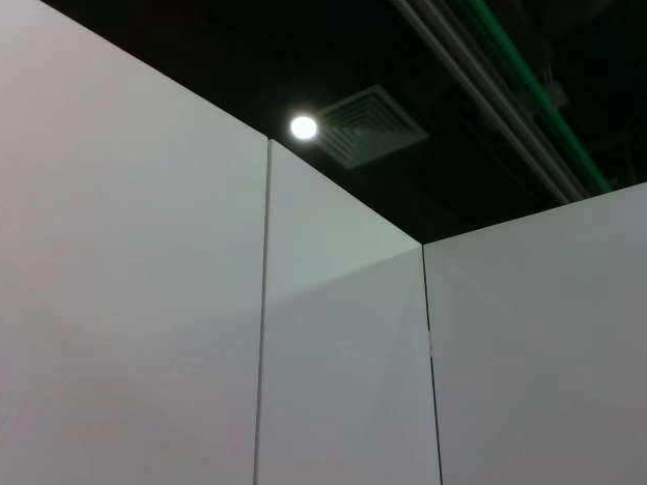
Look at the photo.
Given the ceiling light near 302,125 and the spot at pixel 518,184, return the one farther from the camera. spot at pixel 518,184
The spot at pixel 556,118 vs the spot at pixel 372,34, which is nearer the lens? spot at pixel 372,34
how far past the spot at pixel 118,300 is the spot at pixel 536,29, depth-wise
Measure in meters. 2.72
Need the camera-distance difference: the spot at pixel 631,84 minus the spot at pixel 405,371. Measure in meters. 2.90
